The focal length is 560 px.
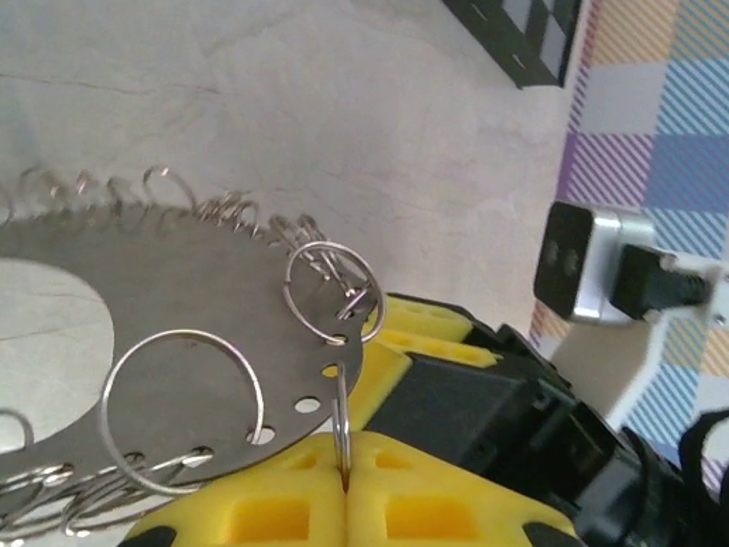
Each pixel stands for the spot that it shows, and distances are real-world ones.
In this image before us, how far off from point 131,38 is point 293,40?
3.81 inches

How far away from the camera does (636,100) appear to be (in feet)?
2.218

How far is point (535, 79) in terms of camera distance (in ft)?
1.622

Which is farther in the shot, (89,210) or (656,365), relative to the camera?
(89,210)

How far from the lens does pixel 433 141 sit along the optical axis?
42.3cm

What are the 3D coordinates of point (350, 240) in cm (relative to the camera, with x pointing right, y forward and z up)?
(-0.9, 36.4, 2.2)

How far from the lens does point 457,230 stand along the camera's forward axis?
47.4 cm

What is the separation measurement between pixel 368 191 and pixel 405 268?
7.8 cm

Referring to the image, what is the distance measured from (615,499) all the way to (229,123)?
0.228 metres

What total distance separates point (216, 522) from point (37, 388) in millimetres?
195

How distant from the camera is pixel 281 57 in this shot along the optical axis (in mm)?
291

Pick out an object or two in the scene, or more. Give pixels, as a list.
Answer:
- keyring (103, 408)

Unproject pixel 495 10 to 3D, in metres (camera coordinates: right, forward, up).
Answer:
(0.094, 0.392, 0.189)

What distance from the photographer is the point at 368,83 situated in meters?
0.352

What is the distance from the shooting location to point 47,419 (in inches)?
8.91

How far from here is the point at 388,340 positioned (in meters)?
0.187

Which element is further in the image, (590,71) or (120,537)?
(590,71)

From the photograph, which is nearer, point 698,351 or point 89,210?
point 89,210
